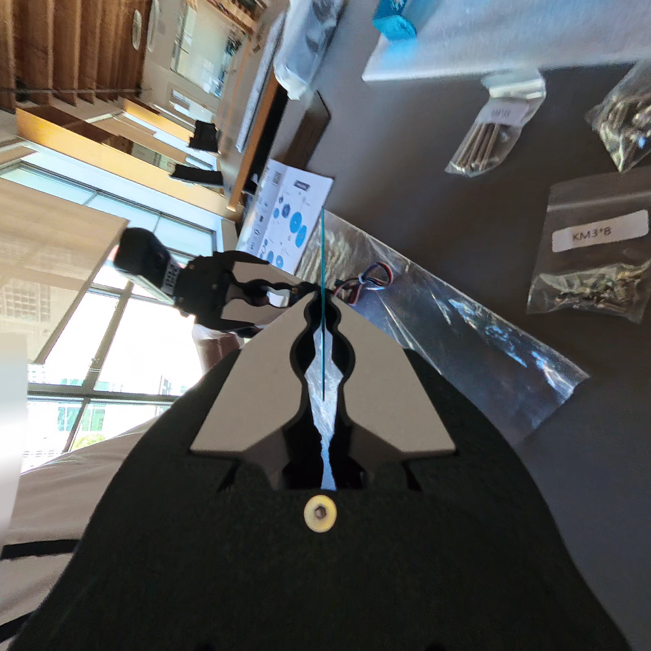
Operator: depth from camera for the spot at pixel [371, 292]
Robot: 0.241 metres.
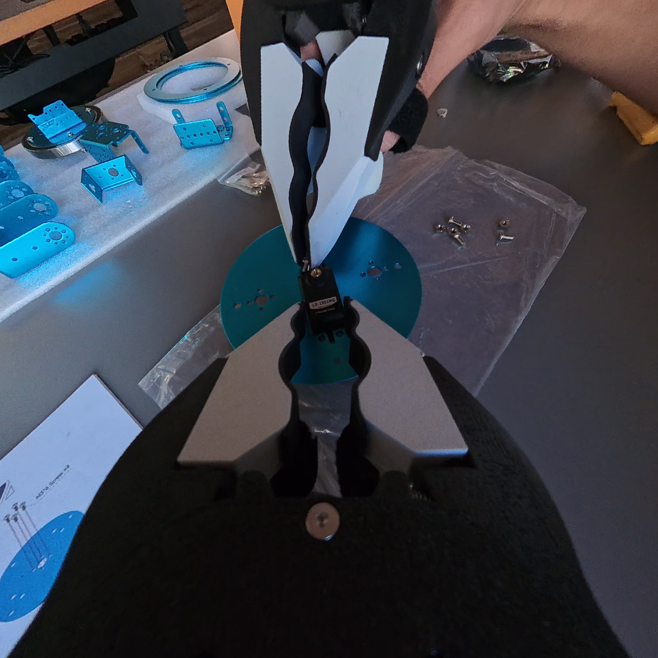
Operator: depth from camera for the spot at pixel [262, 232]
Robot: 0.238 metres.
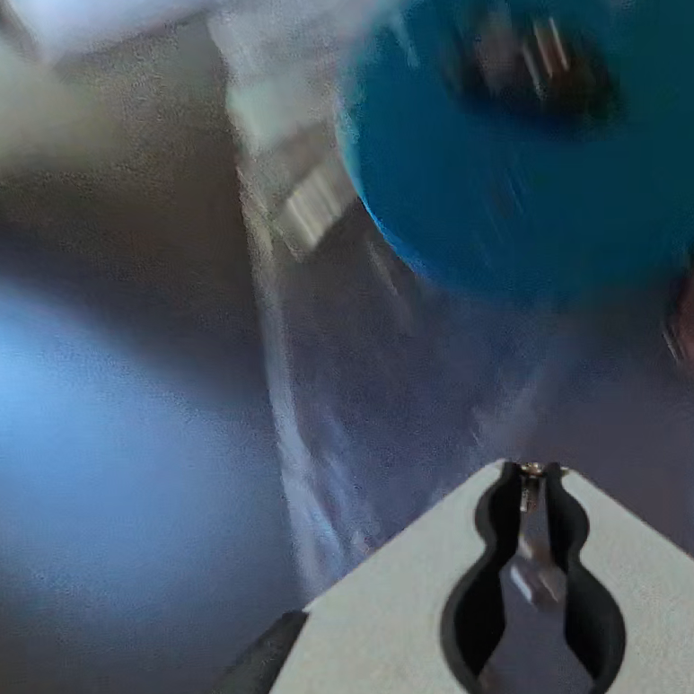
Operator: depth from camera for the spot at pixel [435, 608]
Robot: 0.091 metres.
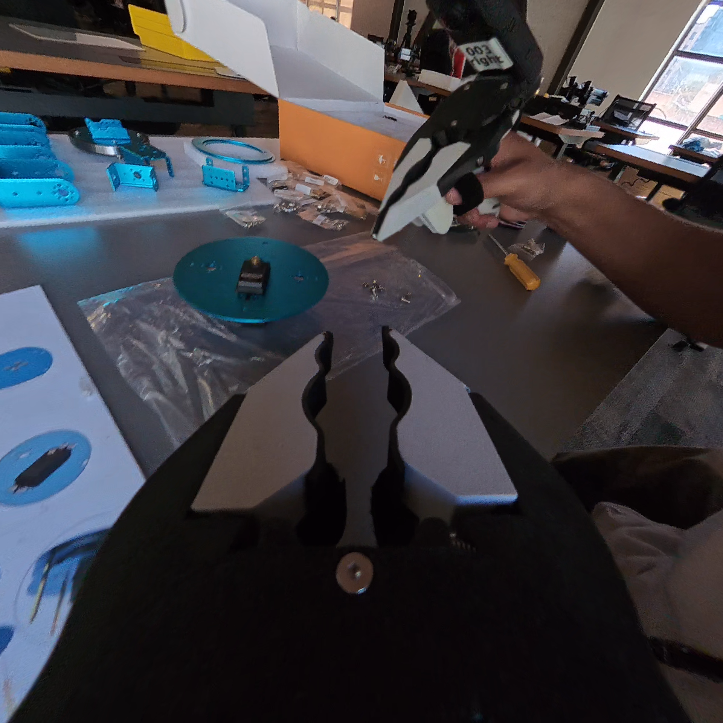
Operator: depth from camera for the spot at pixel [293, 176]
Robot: 0.484 metres.
